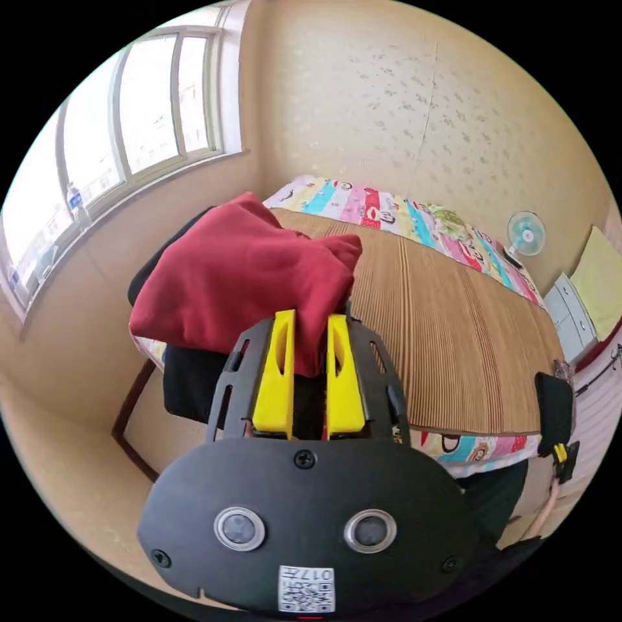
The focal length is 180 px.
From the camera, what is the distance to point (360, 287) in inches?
35.68
